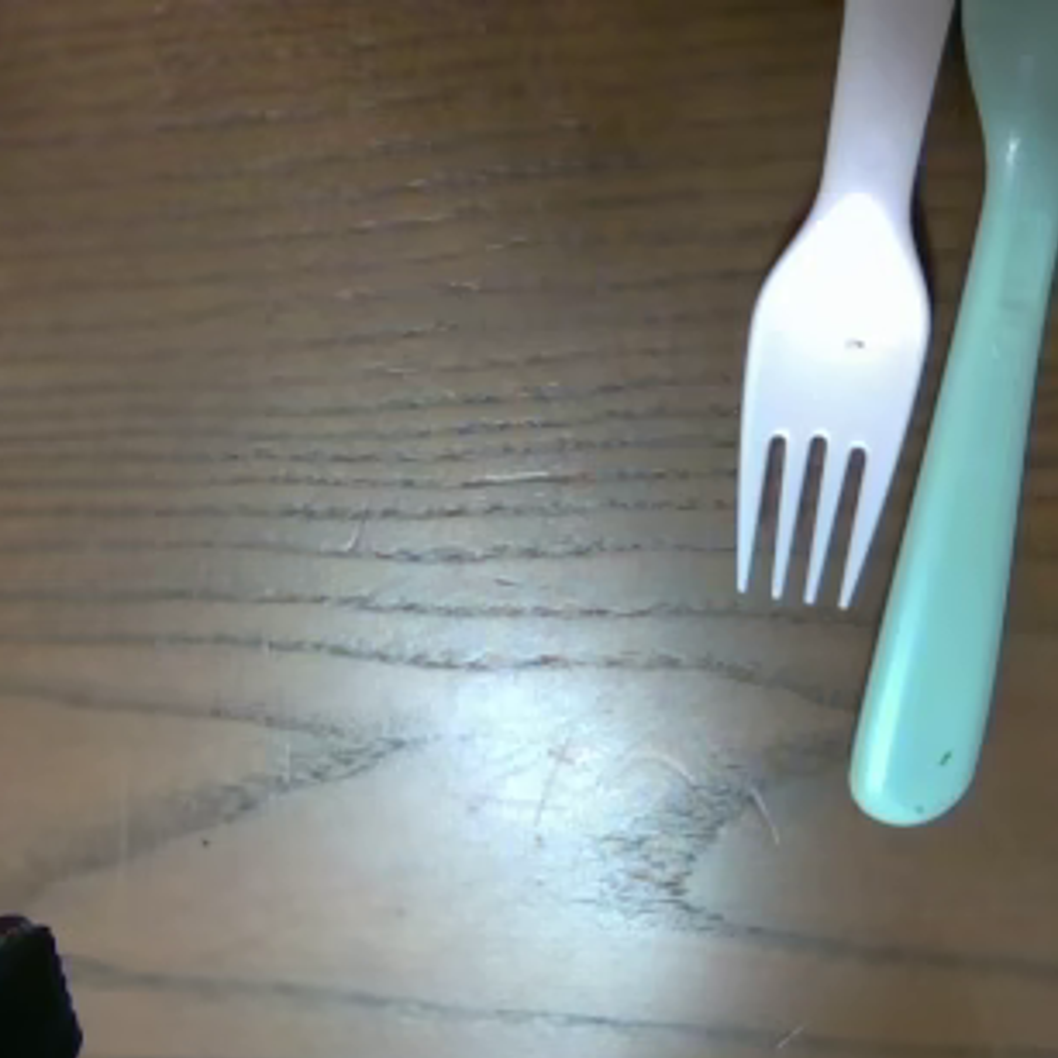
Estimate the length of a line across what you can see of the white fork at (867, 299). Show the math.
Real span ≈ 2.3 cm
Edge pixels: (765, 284), (928, 309)
Span in the image = √((928 - 765)² + (309 - 284)²) = 165 px
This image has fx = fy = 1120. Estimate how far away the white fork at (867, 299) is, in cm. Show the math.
Depth = focal length × real span / span in the image = 1120 × 2.3 / 165 = 15.6 cm
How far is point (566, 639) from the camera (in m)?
0.190
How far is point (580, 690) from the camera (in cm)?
19.3
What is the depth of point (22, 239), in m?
0.174
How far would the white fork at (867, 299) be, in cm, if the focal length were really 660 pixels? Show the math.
Depth = focal length × real span / span in the image = 660 × 2.3 / 165 = 9.2 cm
